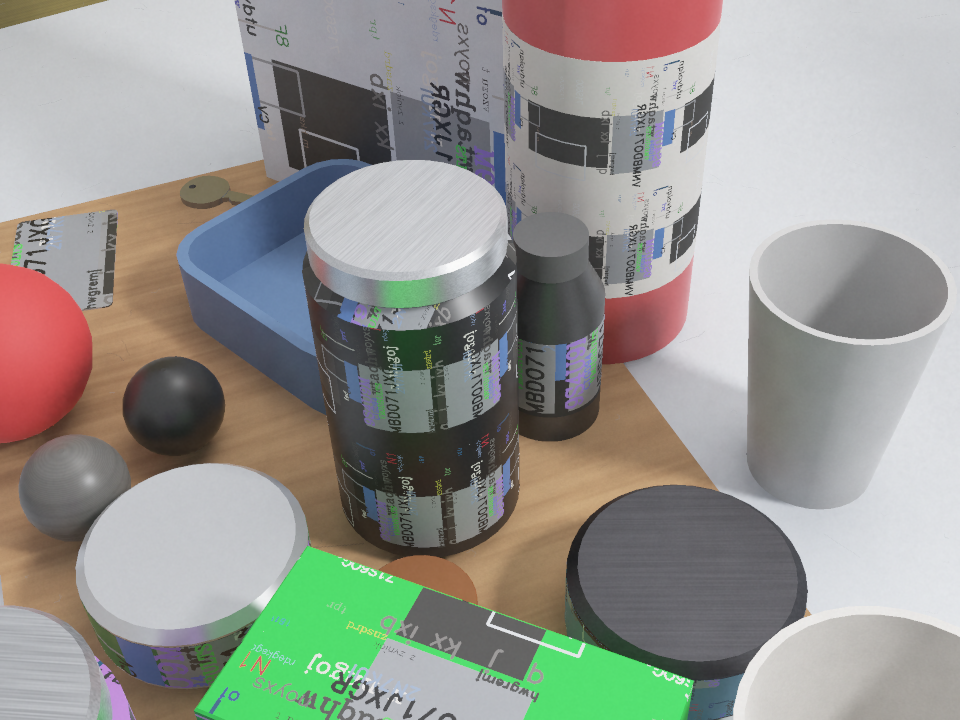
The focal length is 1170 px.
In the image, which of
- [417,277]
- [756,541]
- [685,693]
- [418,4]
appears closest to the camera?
[685,693]

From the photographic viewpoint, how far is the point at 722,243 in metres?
0.614

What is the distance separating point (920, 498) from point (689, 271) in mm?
142

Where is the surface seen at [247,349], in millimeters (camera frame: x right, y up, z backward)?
(-108, 5, -546)

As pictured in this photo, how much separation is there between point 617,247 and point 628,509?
0.122 meters

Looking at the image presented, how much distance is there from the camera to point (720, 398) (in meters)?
0.529

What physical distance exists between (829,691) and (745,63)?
1.624 feet

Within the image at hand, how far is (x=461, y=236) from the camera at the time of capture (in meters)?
0.381

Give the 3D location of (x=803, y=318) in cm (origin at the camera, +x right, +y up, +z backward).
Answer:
(13.3, 1.7, -48.2)

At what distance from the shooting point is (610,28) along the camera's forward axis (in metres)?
0.432

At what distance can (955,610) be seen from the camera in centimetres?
44.2

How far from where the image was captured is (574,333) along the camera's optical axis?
0.470 meters

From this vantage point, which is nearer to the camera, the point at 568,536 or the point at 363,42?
the point at 568,536

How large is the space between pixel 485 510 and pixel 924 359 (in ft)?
0.562

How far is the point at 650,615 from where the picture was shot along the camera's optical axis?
0.400 metres

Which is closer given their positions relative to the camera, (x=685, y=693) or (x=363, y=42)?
(x=685, y=693)

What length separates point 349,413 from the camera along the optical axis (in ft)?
1.363

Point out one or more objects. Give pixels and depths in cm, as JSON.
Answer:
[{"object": "cup", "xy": [827, 380], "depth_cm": 42.2}, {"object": "ball", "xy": [173, 406], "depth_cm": 48.2}]
